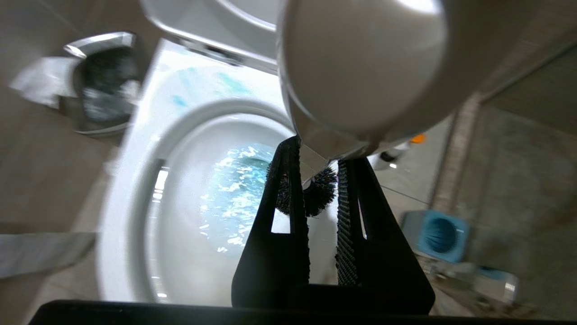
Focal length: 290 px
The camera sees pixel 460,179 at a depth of 819 millimeters.
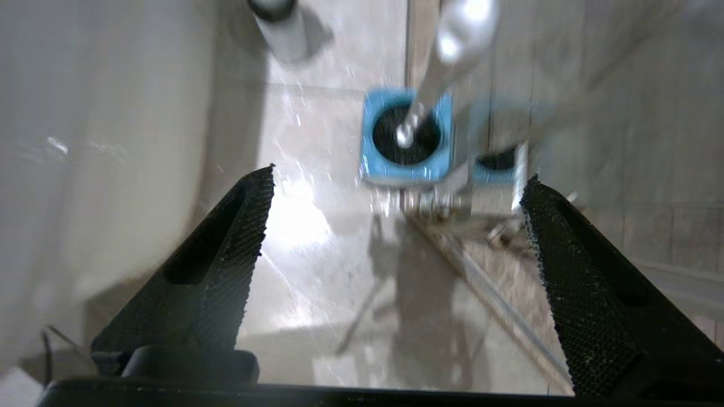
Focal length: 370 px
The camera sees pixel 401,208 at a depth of 596 millimeters.
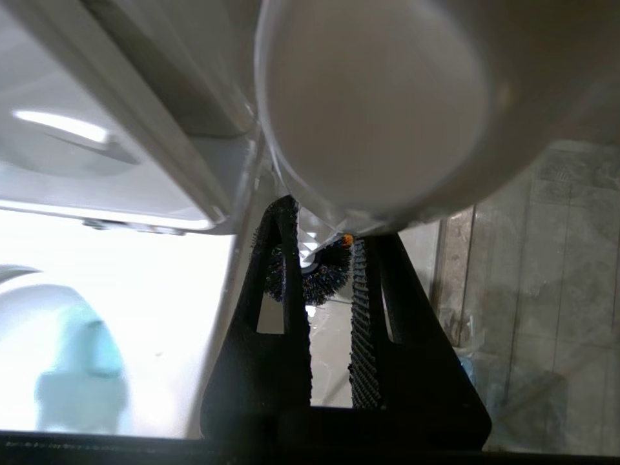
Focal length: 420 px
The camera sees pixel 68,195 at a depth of 334 millimeters.
